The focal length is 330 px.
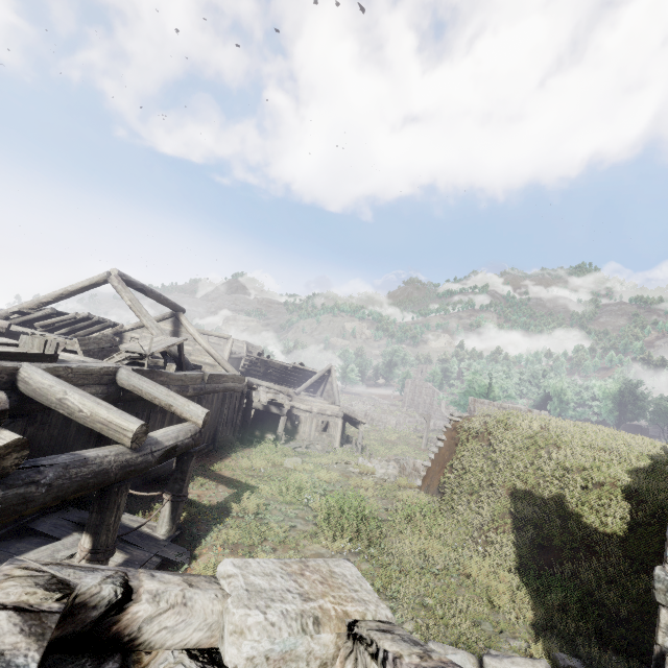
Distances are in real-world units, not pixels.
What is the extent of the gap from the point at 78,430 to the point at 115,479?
2.90 meters

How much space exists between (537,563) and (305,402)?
19.5 metres

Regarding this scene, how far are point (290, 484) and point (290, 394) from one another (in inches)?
661

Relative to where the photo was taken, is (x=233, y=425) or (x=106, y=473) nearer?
(x=106, y=473)

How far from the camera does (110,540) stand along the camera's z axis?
519 centimetres

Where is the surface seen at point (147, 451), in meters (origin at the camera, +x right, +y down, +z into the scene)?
(-3.22, 2.03, 5.78)

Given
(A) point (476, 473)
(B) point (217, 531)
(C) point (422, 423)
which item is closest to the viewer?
(B) point (217, 531)

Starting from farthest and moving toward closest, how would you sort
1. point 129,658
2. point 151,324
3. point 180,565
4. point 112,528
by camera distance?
point 151,324 → point 180,565 → point 112,528 → point 129,658

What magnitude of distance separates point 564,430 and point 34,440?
12.8 meters

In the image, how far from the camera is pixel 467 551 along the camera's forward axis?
309 inches

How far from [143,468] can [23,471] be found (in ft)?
6.86

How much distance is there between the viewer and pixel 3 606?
2.64ft

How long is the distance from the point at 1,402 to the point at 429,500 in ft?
34.2

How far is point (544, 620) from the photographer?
5.71 m

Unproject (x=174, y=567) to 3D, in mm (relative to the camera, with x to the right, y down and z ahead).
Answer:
(-2960, 4338, 6211)

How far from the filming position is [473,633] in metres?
5.50

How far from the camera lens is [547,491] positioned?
837 cm

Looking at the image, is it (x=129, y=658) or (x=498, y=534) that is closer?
(x=129, y=658)

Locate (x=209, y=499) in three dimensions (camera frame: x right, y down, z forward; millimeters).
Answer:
(-3629, 4814, 9719)

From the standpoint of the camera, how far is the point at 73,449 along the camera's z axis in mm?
6973

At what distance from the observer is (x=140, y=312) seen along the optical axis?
510 inches

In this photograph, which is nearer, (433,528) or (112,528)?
(112,528)

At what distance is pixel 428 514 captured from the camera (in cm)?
868
